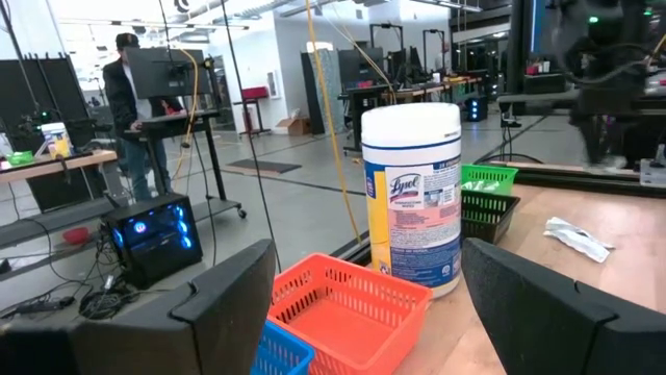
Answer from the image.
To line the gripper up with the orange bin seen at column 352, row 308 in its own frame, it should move 0.7 cm right and 19.6 cm down.
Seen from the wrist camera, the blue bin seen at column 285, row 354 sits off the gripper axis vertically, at 16.0 cm down.
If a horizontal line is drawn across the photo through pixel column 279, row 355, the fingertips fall above it.
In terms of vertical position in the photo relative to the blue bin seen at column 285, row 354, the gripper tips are further up.
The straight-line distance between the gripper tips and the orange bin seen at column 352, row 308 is 28.9 cm.
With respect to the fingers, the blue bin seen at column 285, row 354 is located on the left.
